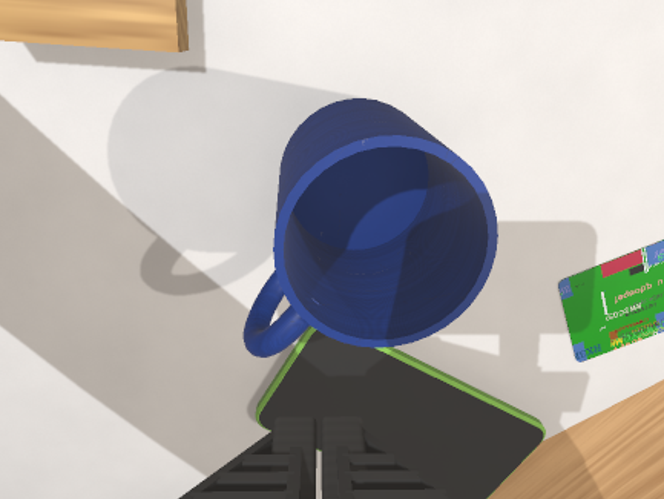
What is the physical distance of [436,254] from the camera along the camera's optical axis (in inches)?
8.07

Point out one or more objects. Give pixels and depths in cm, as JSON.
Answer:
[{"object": "phone", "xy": [405, 412], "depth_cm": 27.9}, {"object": "card", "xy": [650, 289], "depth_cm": 26.9}, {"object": "mug", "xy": [371, 232], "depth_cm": 24.5}]

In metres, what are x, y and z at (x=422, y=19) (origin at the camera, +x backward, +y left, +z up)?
(-0.218, -0.035, 0.088)

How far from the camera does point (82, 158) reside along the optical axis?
22.9 centimetres

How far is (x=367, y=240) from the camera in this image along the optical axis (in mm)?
246

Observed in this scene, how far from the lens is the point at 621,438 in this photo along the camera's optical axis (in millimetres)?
308

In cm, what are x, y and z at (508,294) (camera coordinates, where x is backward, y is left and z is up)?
(-26.6, -8.9, -2.3)

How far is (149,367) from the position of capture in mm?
268

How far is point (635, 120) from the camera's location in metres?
0.24

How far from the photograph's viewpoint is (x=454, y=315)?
172mm

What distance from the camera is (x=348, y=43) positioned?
22.0 cm
